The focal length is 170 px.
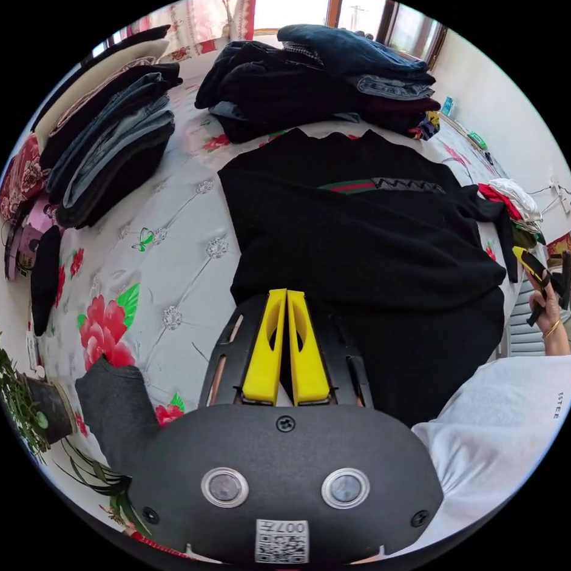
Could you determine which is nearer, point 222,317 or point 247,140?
point 222,317

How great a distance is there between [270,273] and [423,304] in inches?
9.08

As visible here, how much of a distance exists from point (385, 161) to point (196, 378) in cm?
54.1

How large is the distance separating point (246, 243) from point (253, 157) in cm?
18.1

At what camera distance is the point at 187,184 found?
27.4 centimetres

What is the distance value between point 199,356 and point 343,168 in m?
0.40

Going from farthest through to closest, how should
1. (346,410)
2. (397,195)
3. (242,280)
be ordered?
(397,195), (242,280), (346,410)

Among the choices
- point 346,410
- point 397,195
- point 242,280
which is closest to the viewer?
point 346,410

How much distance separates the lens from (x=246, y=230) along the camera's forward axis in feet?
0.74

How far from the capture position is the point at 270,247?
21.0 cm

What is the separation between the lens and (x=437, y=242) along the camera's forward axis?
22.7 centimetres

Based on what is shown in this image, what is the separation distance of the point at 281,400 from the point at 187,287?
0.20 meters

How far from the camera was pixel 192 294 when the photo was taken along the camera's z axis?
8.69 inches

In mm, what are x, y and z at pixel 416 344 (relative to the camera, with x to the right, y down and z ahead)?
(189, 84, 193)

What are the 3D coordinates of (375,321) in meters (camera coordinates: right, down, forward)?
(0.118, 0.047, 0.202)

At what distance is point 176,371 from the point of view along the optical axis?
19.4cm

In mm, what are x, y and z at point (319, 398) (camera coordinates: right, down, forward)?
(14, 46, 59)

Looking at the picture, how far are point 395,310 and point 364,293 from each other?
53mm

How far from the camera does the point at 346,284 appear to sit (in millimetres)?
211

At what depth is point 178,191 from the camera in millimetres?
270

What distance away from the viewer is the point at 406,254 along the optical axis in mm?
221
